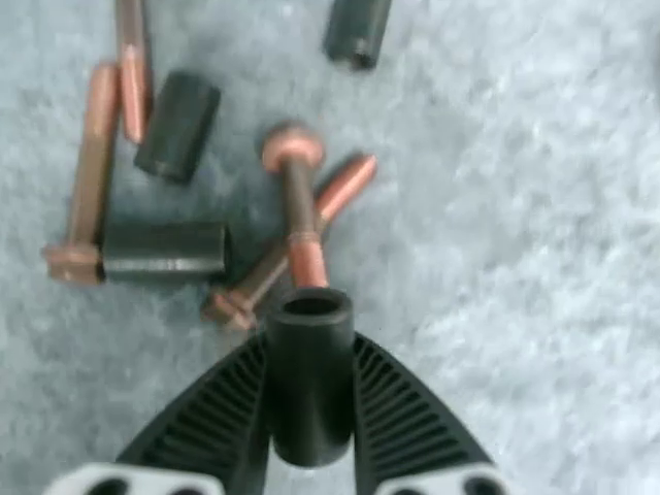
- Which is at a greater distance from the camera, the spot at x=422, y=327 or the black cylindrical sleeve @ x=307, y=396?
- The spot at x=422, y=327
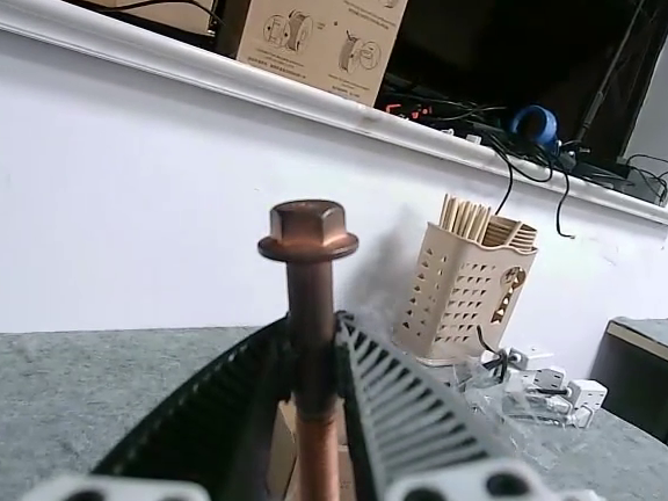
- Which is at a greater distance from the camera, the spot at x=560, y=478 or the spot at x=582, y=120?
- The spot at x=582, y=120
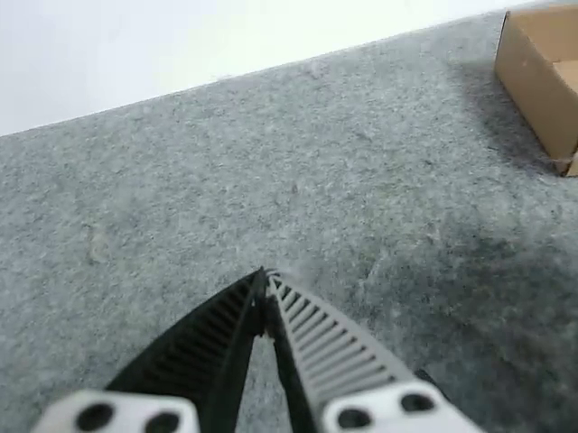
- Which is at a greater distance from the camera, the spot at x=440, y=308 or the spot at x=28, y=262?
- The spot at x=28, y=262
